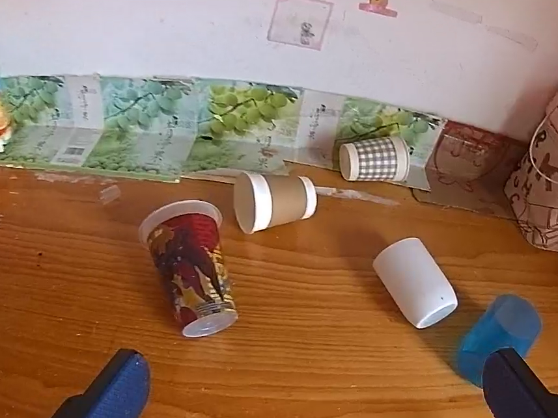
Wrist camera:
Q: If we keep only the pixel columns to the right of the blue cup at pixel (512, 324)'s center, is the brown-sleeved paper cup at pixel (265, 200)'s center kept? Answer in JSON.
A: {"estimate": "no"}
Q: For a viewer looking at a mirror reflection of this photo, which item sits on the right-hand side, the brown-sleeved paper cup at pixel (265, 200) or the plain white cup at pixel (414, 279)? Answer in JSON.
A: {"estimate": "the brown-sleeved paper cup"}
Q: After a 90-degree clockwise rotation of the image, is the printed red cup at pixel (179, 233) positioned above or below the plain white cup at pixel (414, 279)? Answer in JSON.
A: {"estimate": "above"}
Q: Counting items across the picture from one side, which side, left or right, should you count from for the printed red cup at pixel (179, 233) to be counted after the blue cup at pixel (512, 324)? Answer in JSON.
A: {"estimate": "right"}
